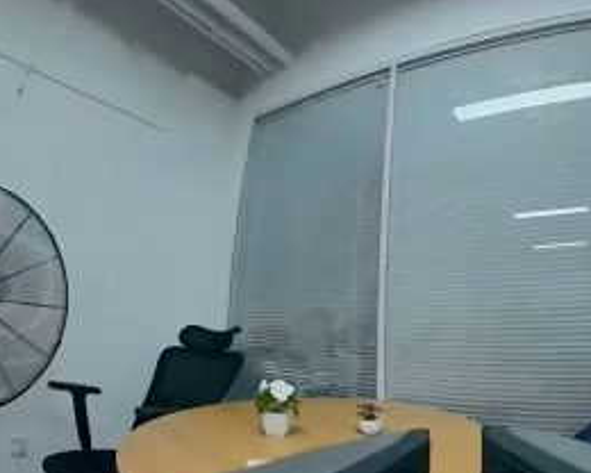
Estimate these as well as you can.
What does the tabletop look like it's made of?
Wood or wood-look laminate
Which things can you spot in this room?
Table, two potted plants, office chair, round meshed object, windows with blinds
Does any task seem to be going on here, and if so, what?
No clear task; the gripper is just facing the table
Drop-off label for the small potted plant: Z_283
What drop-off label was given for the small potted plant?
Z_283
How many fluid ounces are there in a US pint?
There are 16 US fluid ounces in a US pint.
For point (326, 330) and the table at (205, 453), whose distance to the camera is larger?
Point (326, 330).
